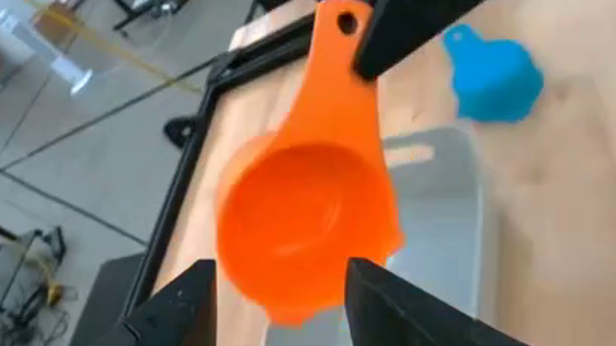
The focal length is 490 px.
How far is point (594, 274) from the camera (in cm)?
31.5
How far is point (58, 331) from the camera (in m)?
2.505
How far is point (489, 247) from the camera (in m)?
0.346
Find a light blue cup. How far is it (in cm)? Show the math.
Location: (494, 70)
Edge pixels: (489, 40), (505, 123)
Apparent span = sqrt((505 - 489)^2 + (123 - 40)^2) = 85 px
Real span: about 7.7 cm
Distance = focal length * real span / apparent span = 490 * 7.7 / 85 = 44.4 cm
